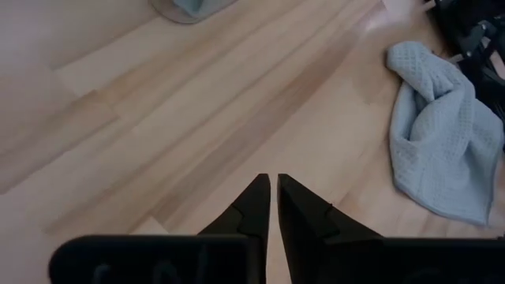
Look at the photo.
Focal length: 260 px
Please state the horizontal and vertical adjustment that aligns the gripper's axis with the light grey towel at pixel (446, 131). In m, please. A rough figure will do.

Shift 0.25 m to the right and 0.05 m down.

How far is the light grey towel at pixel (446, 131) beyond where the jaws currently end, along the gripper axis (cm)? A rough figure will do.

Approximately 24 cm.

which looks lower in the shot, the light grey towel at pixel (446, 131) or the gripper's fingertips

The gripper's fingertips are lower in the shot.

